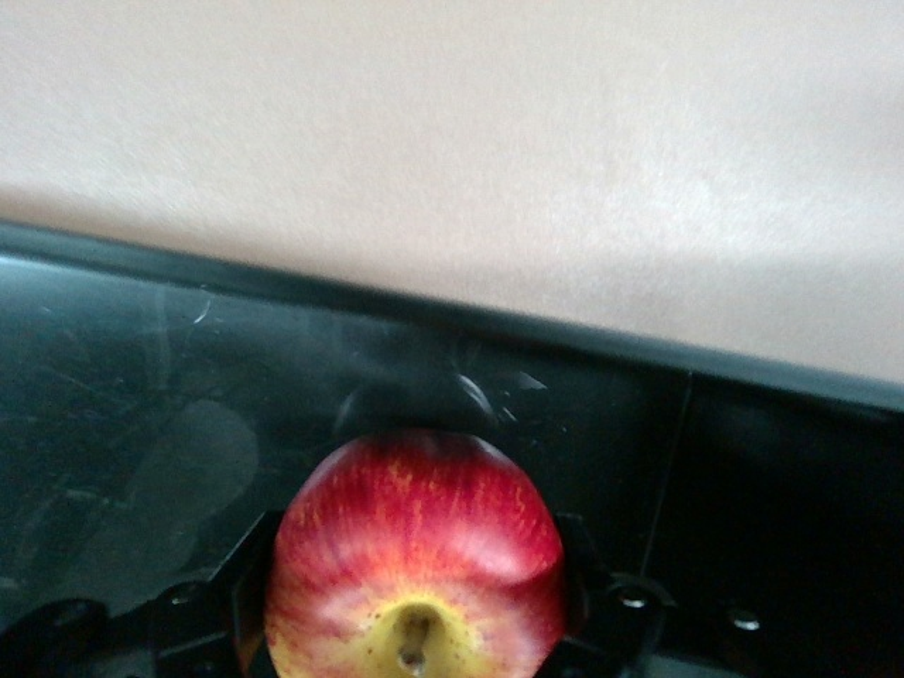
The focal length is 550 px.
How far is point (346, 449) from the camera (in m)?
0.139
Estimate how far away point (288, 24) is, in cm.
16.4
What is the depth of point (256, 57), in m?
0.165
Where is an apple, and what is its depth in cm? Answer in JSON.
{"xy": [417, 567], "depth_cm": 11.5}
